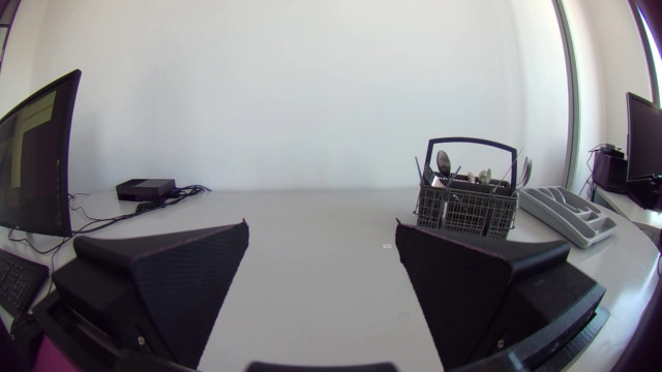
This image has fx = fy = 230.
(1) From the camera, how far is the spot at pixel (364, 102)?
Options: 29.8 inches | 14.4 inches | 20.7 inches | 10.0 inches
Solution: 29.8 inches
(2) The spot at pixel (292, 20) — depth?
Options: 12.9 inches | 27.0 inches | 118.3 inches | 56.5 inches
Solution: 27.0 inches
(3) From the camera's viewpoint, is the spot at pixel (354, 74) closer in than the spot at pixel (256, 239)?
Options: Yes | No
Solution: No
(4) Between the spot at pixel (292, 20) and the spot at pixel (352, 104), how far is it?
Options: 14.4 inches | 9.8 inches
Solution: 14.4 inches
(5) What's the camera depth reading for the spot at pixel (205, 234)?
Options: 2.8 inches | 0.7 inches | 5.8 inches | 1.4 inches
Solution: 2.8 inches
(6) How far is the spot at pixel (166, 199) from me, looking through this camera?
Options: 13.9 inches | 26.5 inches | 7.3 inches | 50.4 inches
Solution: 26.5 inches
(7) Give an estimate of the distance between the spot at pixel (354, 74) and the spot at pixel (256, 239).
Options: 16.3 inches | 32.9 inches | 23.2 inches | 46.8 inches
Solution: 23.2 inches
